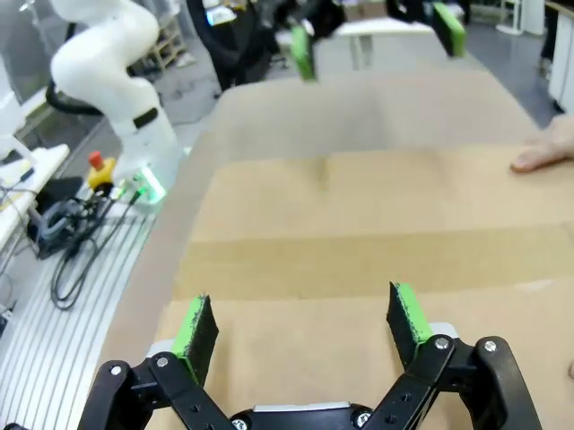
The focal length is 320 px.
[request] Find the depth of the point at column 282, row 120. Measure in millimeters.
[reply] About 546 millimeters.
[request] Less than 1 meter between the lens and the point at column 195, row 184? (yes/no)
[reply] yes
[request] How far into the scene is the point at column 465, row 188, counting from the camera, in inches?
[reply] Roughly 8.6 inches.
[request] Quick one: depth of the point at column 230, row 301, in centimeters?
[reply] Its depth is about 18.8 centimeters.
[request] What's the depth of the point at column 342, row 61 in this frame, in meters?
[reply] It's about 2.634 meters away.
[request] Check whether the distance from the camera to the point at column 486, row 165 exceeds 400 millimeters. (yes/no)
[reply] no
